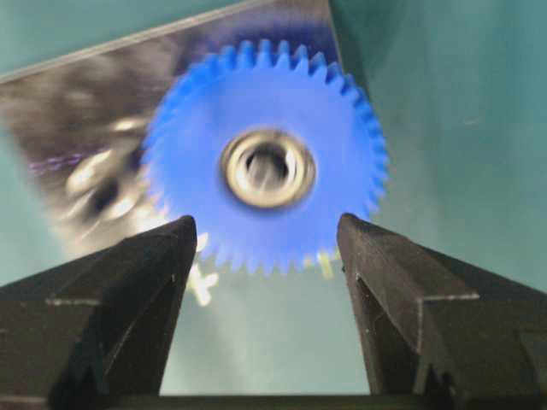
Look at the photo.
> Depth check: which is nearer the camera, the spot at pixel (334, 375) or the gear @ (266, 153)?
That would be the gear @ (266, 153).
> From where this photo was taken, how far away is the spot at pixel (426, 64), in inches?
Estimated at 10.3 in.
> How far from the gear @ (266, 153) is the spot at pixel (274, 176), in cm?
Roughly 1.1 cm in a straight line.
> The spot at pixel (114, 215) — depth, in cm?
The spot at pixel (114, 215) sits about 28.8 cm away.
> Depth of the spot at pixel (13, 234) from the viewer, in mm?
Somewhere near 309 mm.
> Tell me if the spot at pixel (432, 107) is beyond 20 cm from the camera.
Yep.
